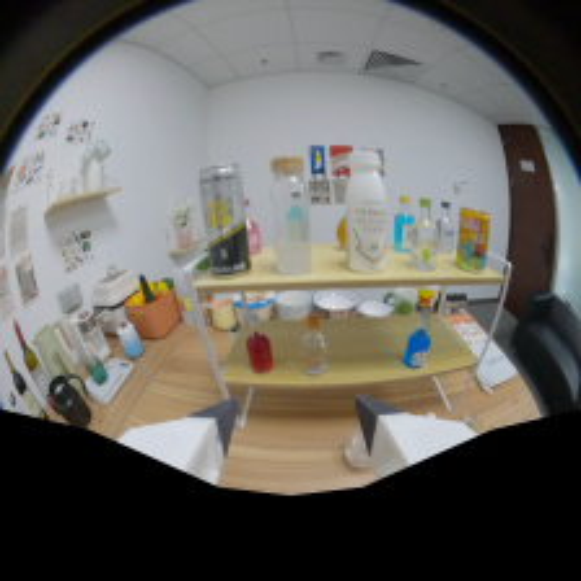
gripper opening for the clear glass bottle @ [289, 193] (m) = 0.04
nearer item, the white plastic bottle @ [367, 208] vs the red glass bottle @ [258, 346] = white plastic bottle
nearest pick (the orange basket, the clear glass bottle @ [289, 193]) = clear glass bottle
